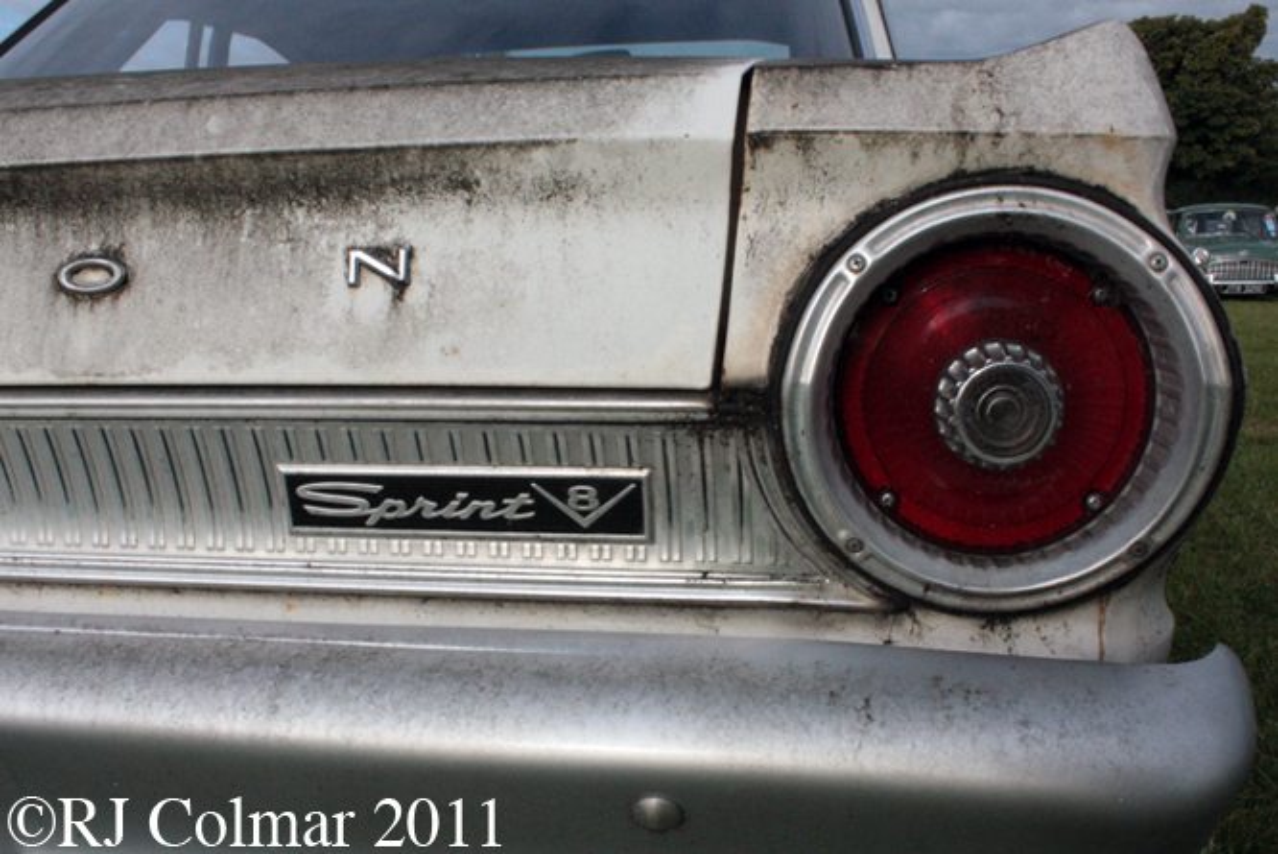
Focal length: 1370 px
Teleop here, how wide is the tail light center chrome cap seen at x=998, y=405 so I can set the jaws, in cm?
Approximately 5.3 cm.

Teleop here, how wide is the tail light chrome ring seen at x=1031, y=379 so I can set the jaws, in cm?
Approximately 18.5 cm.

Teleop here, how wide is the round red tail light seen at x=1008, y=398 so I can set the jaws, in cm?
Approximately 19.1 cm.

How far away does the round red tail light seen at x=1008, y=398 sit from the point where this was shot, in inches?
Approximately 22.1 in.

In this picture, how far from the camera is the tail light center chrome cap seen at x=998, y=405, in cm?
Approximately 56.1 cm.

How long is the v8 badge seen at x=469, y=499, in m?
Approximately 0.157 m.

